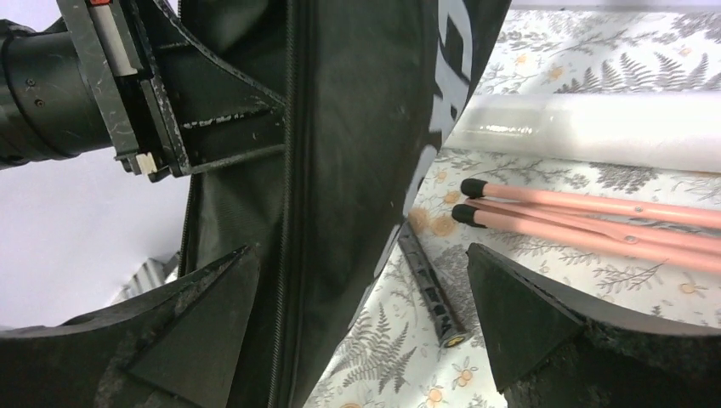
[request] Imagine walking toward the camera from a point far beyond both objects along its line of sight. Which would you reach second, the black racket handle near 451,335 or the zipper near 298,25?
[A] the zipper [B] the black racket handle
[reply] [A]
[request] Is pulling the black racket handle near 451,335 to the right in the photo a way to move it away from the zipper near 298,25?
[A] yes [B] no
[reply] [A]
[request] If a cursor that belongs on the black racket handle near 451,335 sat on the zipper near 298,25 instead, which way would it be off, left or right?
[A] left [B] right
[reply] [A]
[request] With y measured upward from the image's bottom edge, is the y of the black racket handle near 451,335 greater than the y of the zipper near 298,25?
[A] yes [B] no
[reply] [B]
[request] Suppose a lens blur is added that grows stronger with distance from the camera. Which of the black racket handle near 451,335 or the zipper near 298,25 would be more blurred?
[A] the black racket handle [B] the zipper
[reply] [A]
